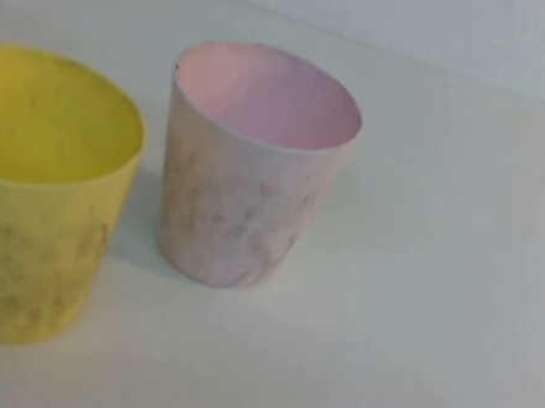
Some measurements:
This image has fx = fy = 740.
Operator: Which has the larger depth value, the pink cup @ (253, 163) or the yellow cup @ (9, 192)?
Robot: The pink cup
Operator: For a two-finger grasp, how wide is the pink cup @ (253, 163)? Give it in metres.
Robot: 0.080m
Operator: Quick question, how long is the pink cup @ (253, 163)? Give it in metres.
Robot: 0.121m
